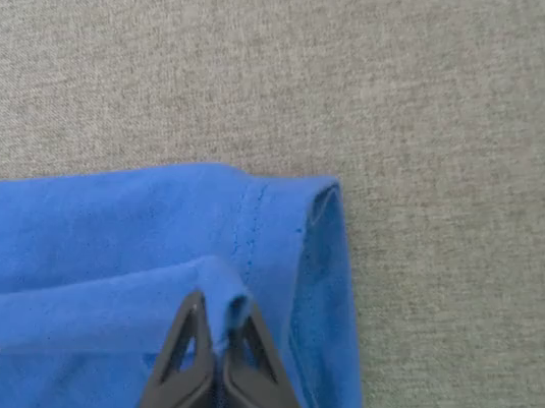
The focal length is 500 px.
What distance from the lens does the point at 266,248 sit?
0.409ft

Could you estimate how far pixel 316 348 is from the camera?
0.452 ft

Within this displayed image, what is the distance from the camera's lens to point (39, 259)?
0.144m

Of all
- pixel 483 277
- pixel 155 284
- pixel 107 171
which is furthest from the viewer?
pixel 107 171

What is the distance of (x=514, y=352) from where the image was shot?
0.453 feet

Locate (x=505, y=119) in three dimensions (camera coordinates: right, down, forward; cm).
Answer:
(6.7, -2.4, 15.4)

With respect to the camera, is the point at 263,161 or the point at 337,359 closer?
the point at 337,359

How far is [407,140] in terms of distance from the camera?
6.13 inches

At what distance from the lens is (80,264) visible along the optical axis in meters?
0.143

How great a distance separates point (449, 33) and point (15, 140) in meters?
0.149

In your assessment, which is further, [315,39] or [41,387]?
[315,39]

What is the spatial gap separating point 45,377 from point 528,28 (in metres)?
0.180

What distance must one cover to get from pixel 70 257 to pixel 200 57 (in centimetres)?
8.0

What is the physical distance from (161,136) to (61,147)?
0.036m

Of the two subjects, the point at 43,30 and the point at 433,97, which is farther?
the point at 43,30

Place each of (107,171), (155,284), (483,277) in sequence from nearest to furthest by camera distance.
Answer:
(155,284) < (483,277) < (107,171)

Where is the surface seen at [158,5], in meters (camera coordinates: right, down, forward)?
(-0.041, -0.071, 0.181)

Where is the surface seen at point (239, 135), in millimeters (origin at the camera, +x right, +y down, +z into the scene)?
(-11, -22, 163)

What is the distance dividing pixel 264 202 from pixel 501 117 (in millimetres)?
77

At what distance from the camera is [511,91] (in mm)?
157

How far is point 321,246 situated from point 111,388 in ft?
0.242

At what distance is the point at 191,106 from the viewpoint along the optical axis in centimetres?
16.8

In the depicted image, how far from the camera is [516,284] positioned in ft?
0.466
